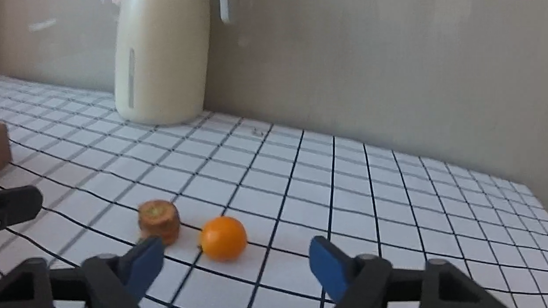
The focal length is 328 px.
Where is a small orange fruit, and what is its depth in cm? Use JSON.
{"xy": [223, 237], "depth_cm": 22.5}
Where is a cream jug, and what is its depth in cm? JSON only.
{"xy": [163, 41], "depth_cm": 39.3}
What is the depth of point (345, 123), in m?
0.491
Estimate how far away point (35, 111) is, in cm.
45.0
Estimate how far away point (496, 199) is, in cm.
36.6
